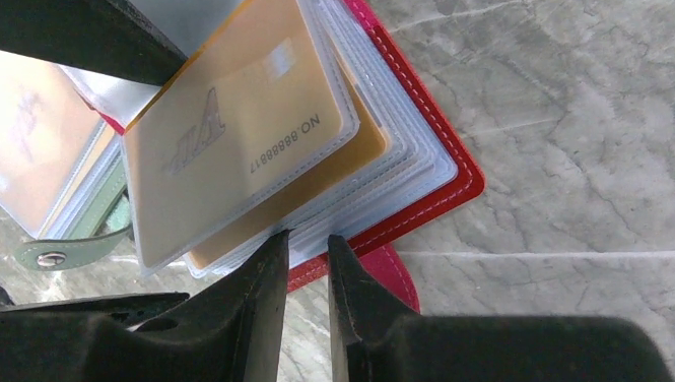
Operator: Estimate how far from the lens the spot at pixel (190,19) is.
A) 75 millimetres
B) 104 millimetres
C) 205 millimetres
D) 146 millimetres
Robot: D)
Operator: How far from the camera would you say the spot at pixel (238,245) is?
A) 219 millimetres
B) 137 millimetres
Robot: B)
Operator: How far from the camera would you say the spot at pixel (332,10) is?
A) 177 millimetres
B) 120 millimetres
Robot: B)
